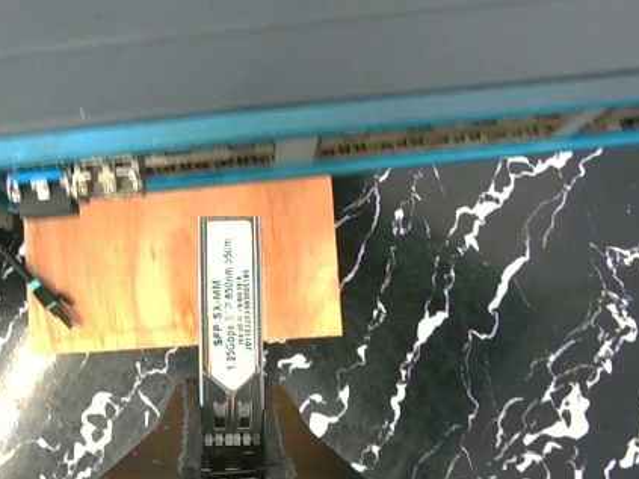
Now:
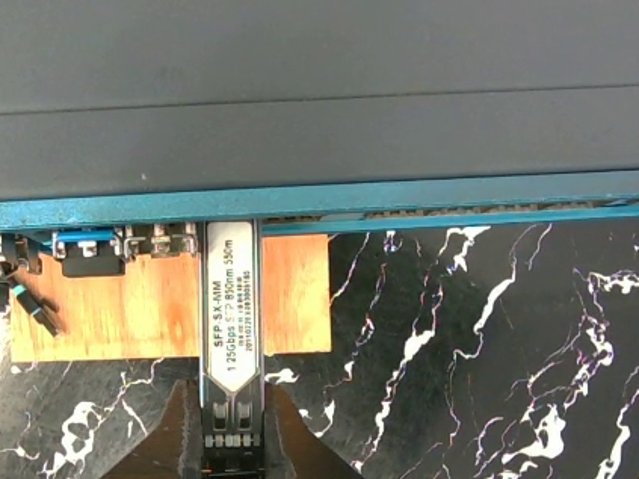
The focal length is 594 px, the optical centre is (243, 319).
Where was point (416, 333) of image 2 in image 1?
[429, 314]
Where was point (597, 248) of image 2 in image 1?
[614, 222]
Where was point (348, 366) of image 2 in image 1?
[360, 350]
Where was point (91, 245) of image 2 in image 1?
[43, 186]
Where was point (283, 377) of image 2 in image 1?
[295, 362]
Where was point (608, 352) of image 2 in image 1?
[631, 328]
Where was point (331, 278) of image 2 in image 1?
[340, 262]
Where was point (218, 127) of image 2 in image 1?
[149, 62]
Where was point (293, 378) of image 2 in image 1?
[306, 364]
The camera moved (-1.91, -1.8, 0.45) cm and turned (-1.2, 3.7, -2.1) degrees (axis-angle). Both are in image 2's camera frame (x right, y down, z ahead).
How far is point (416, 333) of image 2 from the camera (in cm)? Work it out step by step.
Match in image 1: (429, 314)
Lens distortion: small
Without the rotation = (429, 314) rotated by (1.2, -3.7, 2.1) degrees = (388, 308)
Parallax in x = 388 - 416 = -28 px
Pixels from centre = 388 - 243 = 145 px
Depth = (focal length * move right - pixels from centre * move ahead) / parallax = (594 * (-1.91) - 145 * 0.45) / (-28) = (-1134.54 - 65.25) / (-28) = -1199.79 / (-28) = 42.8 cm
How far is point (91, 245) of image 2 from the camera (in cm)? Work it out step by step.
Match in image 1: (43, 186)
Lens distortion: small
Without the rotation = (43, 186) rotated by (1.2, -3.7, 2.1) degrees = (4, 161)
Parallax in x = 4 - 91 = -87 px
Pixels from centre = 4 - 243 = -239 px
Depth = (focal length * move right - pixels from centre * move ahead) / parallax = (594 * (-1.91) - (-239) * 0.45) / (-87) = (-1134.54 - (-107.55)) / (-87) = -1026.99 / (-87) = 11.8 cm
